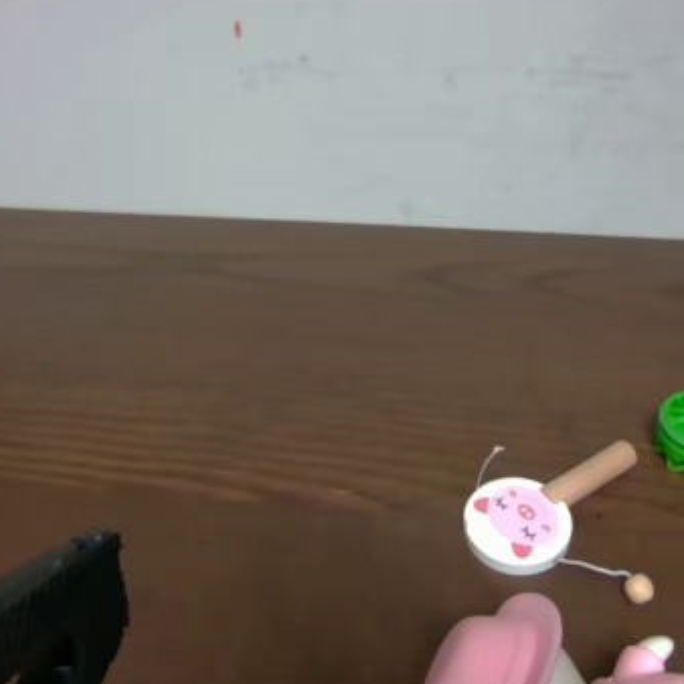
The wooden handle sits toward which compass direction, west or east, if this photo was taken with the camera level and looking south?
west
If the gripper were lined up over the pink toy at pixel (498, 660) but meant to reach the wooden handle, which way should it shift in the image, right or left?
right
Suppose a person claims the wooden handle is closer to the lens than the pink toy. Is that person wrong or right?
wrong
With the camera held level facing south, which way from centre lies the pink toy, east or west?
west
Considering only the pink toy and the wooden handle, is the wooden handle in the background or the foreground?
the background
